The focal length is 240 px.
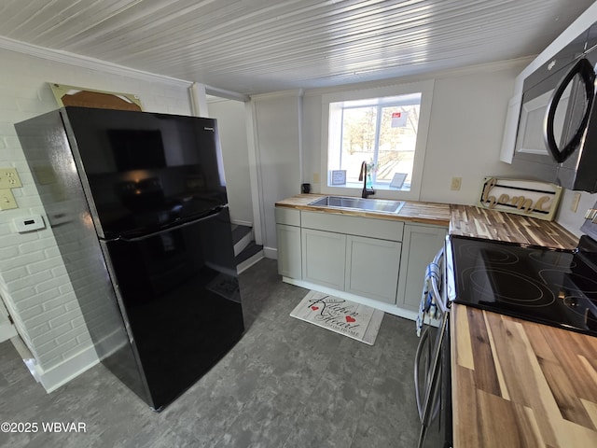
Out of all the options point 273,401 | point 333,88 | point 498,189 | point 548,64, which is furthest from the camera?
point 333,88

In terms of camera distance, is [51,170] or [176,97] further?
[176,97]

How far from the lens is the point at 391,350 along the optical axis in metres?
1.90

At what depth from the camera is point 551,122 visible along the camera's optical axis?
2.93ft

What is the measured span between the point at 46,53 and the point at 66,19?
21.3 inches

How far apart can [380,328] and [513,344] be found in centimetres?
156

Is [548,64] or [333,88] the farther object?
[333,88]

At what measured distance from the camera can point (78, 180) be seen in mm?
1145

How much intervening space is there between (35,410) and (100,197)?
60.7 inches

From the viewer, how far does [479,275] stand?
1061 mm

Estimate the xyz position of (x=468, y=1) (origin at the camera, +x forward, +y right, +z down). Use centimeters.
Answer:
(106, 74, -97)

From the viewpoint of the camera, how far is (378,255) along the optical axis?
222 centimetres

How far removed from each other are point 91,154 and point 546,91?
7.03ft

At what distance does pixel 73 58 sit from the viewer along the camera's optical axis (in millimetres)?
1572

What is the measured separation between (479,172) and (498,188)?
0.21 metres

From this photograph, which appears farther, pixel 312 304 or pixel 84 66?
pixel 312 304

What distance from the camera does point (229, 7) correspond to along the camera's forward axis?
1082mm

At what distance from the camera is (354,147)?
287cm

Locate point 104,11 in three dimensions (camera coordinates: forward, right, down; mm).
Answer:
(1093, -873, -953)

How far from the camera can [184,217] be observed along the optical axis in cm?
148

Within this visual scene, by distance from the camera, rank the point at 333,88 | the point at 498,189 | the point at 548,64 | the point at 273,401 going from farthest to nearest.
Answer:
1. the point at 333,88
2. the point at 498,189
3. the point at 273,401
4. the point at 548,64

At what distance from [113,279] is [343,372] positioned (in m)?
1.57

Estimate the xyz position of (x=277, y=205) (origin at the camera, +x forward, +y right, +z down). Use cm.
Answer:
(262, -23, -20)
